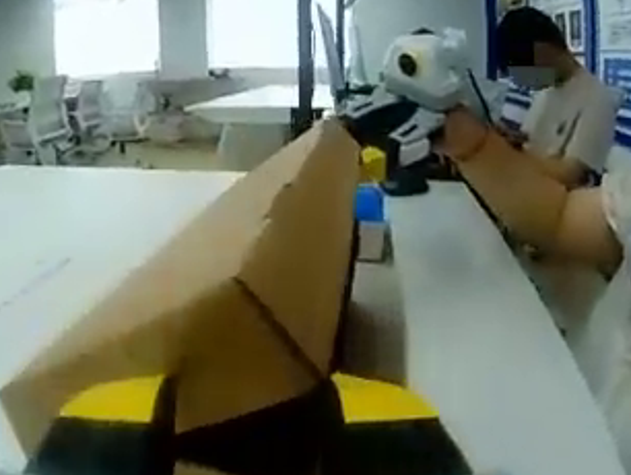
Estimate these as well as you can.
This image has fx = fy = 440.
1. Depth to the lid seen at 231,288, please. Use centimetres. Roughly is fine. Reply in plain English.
The camera is 11 cm from the lid seen at 231,288.
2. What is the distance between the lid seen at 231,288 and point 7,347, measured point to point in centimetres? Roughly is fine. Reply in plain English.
It comes to 33 cm.
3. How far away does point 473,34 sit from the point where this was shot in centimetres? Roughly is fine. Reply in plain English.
Estimated at 401 cm.
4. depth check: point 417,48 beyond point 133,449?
Yes
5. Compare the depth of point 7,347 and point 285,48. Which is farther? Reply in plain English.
Point 285,48 sits farther back.
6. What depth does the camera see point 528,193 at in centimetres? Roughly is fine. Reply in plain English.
49 cm, roughly.
